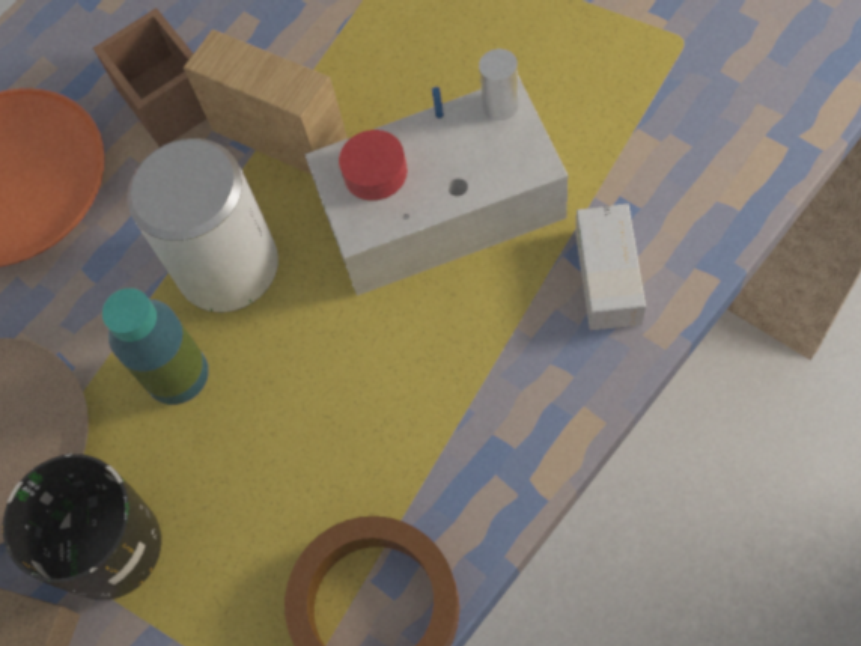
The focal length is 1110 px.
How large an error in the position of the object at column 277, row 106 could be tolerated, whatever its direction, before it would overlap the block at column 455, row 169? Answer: 1.3 centimeters
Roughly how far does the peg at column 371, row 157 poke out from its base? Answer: 1.8 centimeters
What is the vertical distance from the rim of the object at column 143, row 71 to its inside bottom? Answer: 4.5 centimeters
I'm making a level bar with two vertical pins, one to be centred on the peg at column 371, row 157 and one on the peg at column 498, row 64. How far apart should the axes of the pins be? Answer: 9.6 centimeters
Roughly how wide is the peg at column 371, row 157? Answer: 4.3 centimeters
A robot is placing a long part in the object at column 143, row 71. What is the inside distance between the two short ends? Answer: 6.0 centimeters
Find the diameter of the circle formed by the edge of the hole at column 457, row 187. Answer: 1.4 centimeters
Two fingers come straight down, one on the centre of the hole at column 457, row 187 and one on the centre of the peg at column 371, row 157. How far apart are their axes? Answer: 5.7 centimeters
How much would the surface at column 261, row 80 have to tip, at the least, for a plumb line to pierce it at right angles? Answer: 0 degrees
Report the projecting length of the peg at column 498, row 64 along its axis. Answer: 4.4 centimeters
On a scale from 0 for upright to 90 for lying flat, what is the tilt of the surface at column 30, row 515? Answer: 3 degrees
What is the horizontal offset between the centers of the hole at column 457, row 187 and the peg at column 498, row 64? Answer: 6.8 centimeters
